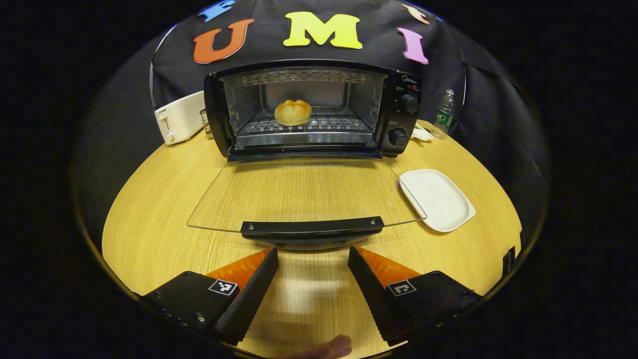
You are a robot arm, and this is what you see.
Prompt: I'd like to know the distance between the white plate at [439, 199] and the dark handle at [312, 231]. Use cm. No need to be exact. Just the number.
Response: 22

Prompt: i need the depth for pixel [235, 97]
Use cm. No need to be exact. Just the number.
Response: 21

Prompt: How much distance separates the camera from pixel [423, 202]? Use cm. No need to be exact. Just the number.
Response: 20

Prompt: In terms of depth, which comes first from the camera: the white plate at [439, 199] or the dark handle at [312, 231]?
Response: dark handle

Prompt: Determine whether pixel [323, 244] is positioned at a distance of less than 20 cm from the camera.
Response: yes

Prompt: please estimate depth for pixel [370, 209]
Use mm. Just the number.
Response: 193

